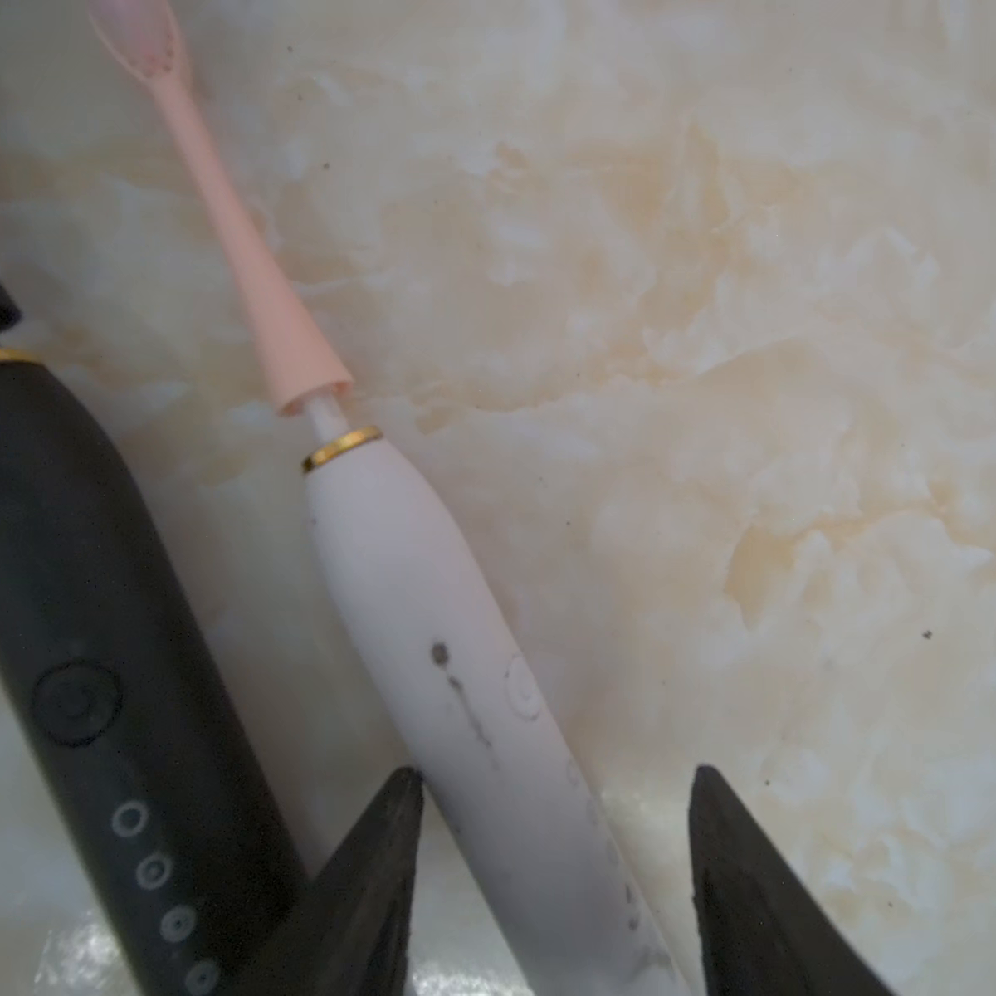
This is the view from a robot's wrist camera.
- hand move to the black electric toothbrush at (52, 587): 7.2 cm to the left, 4.0 cm up, 0.3 cm forward.
